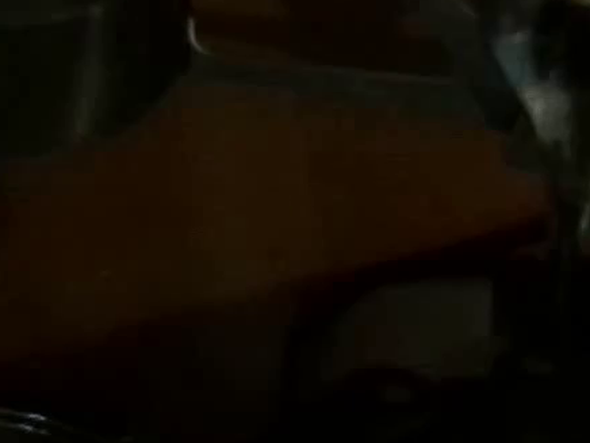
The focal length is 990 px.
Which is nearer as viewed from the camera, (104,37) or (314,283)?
(104,37)

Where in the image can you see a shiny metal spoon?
(544, 77)

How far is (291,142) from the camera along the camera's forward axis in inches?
11.67

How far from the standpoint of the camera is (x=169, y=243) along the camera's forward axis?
0.34 metres

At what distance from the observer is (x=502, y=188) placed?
30.8cm

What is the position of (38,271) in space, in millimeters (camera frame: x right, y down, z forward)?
(-90, 18, 365)

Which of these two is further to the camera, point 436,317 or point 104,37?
point 436,317

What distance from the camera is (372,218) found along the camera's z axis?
0.33 meters

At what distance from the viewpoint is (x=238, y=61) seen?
217 mm

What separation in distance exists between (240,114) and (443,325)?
10.0cm

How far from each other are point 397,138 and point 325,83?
72mm

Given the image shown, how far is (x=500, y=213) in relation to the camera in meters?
0.32

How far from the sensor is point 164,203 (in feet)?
1.07

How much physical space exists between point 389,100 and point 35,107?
0.08 metres

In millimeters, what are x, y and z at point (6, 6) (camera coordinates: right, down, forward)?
(-70, -53, 248)

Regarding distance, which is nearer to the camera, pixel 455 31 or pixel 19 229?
pixel 455 31

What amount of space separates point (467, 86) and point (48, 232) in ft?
0.57

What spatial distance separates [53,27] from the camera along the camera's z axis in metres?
0.25
